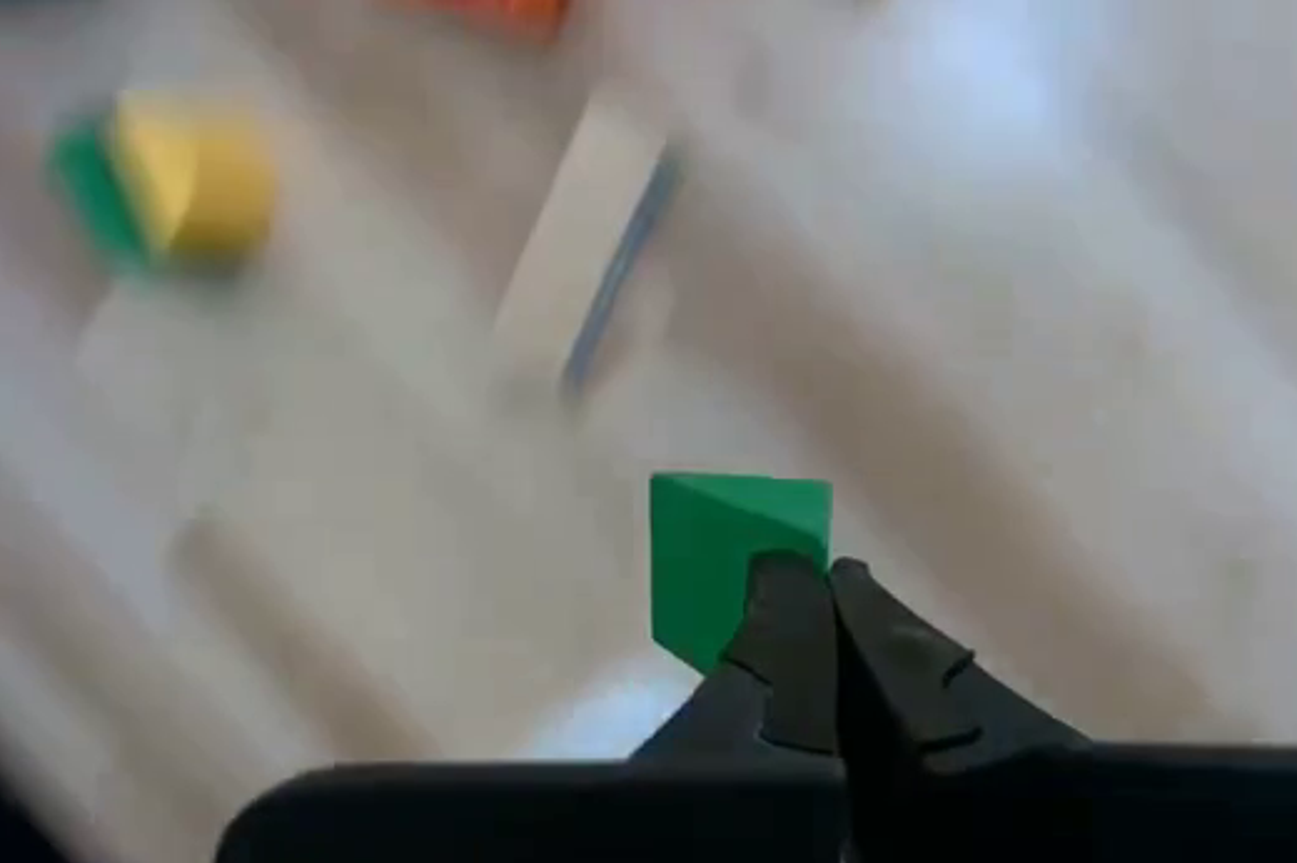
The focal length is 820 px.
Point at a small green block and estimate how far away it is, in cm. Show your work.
Pixel: (76, 160)
Endpoints: (69, 123), (120, 266)
Apparent span = sqrt((120 - 69)^2 + (266 - 123)^2) = 152 px
True span ≈ 4.2 cm
Distance from the camera = focal length * true span / apparent span = 820 * 4.2 / 152 = 22.7 cm
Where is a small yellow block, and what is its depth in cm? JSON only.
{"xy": [193, 160], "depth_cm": 23.2}
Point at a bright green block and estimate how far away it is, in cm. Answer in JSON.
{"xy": [724, 520], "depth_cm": 12.3}
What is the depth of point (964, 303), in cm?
21.8
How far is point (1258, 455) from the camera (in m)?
0.21
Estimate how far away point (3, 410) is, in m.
0.31
